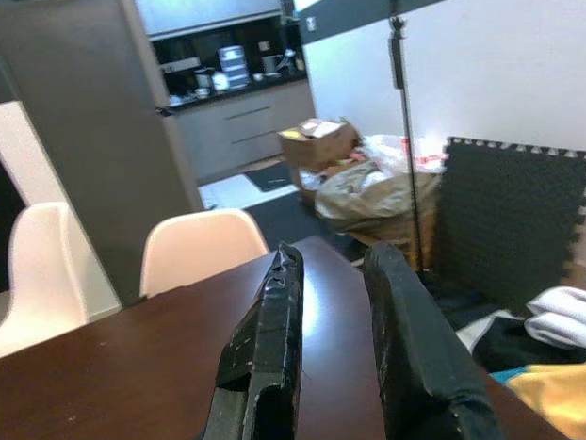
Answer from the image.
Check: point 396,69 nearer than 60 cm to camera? No.
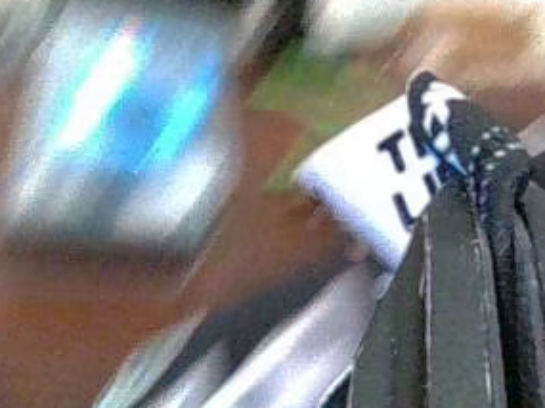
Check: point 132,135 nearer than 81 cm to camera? Yes.
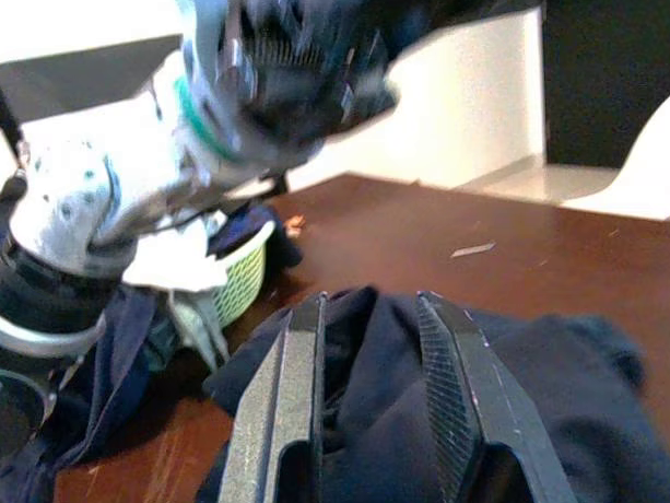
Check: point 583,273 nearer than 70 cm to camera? Yes.
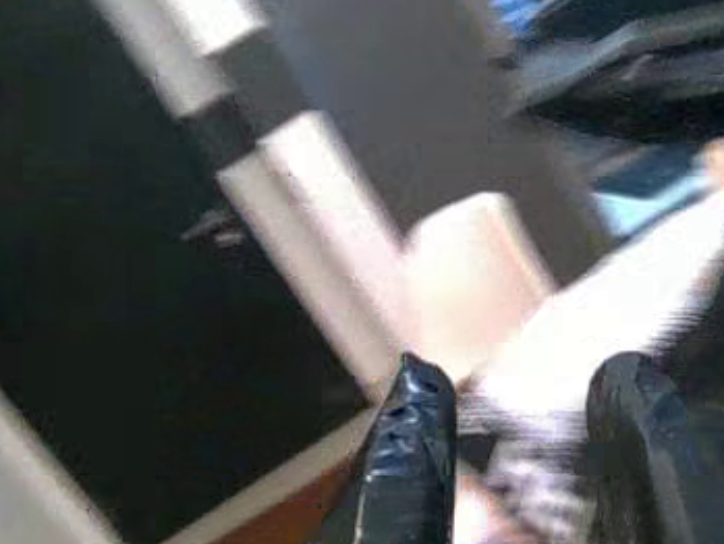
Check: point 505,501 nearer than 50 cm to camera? Yes.
